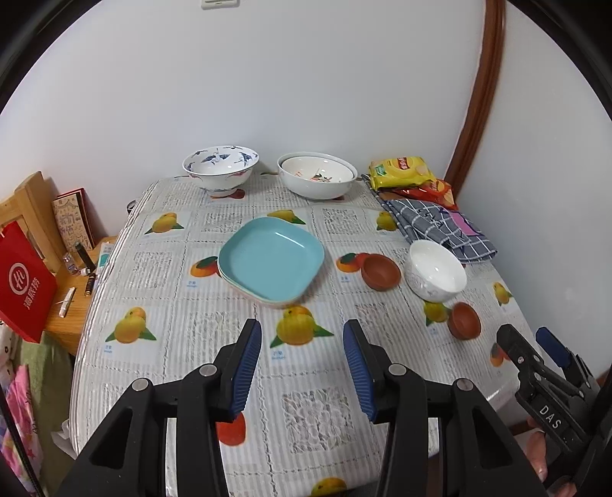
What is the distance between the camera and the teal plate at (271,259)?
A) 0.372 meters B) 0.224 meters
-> A
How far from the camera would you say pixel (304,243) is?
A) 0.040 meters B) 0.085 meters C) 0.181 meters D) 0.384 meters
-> D
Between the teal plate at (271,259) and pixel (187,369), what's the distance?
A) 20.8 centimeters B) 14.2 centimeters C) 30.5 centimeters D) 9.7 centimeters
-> A
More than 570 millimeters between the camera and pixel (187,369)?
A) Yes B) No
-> B
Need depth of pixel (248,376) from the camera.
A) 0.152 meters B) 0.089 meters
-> B
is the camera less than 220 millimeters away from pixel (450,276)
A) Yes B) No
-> B
